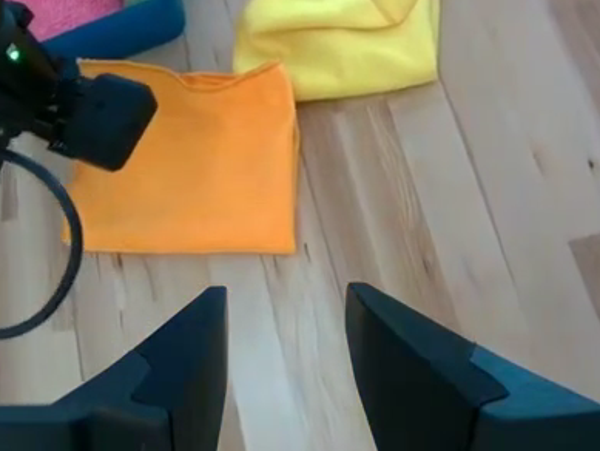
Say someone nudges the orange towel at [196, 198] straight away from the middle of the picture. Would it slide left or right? Left
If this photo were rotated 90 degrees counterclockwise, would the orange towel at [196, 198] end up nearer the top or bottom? Bottom
